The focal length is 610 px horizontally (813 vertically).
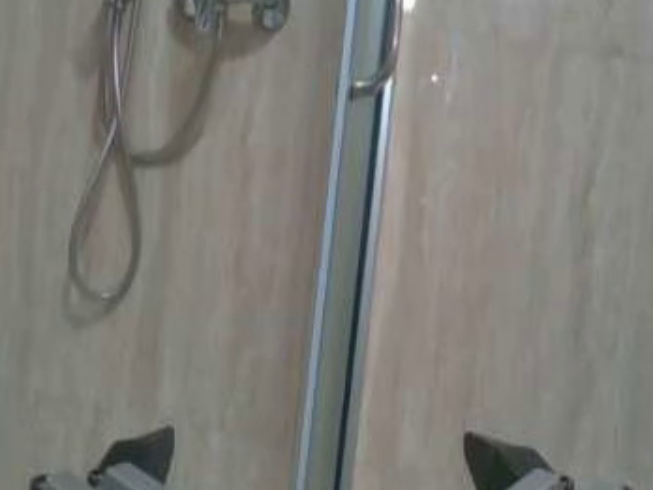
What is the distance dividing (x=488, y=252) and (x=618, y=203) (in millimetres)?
230

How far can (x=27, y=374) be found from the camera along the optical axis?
109.7 cm

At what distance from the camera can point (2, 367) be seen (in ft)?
3.600

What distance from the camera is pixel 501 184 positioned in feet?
3.599

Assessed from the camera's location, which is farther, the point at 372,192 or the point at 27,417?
the point at 27,417

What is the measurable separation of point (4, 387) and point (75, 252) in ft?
0.755

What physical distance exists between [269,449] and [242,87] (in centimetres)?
49.0

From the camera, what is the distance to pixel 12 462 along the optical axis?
1096mm

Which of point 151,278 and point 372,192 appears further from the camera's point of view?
point 151,278

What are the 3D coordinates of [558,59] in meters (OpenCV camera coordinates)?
(0.404, -0.245, 1.099)

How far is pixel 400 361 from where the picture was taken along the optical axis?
3.591ft

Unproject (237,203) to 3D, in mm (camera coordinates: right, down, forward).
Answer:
(-161, -57, 1101)

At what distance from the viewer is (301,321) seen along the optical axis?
109.5 centimetres

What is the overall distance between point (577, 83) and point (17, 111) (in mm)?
1008

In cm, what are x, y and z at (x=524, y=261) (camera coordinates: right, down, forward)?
(34.4, 2.1, 109.4)

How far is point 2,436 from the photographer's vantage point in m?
1.096

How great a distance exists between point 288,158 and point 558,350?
534 mm

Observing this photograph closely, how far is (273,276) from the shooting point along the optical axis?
43.26 inches

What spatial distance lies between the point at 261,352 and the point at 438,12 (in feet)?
1.806

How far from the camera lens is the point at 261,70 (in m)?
1.104
